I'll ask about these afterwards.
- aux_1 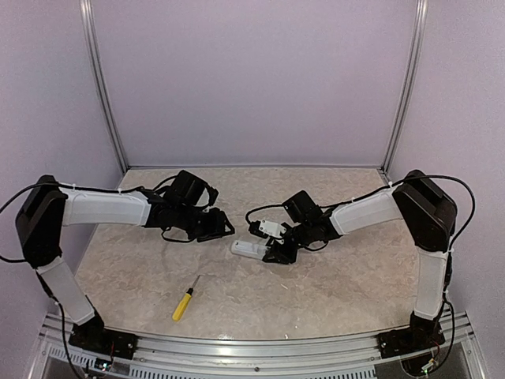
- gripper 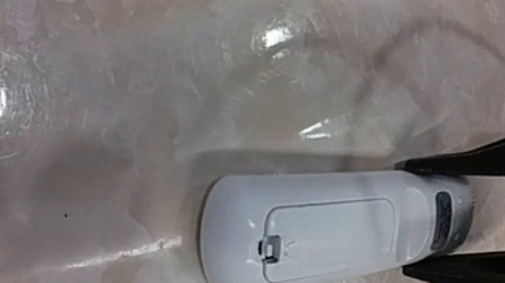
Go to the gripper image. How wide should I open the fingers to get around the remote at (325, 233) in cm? 4.3
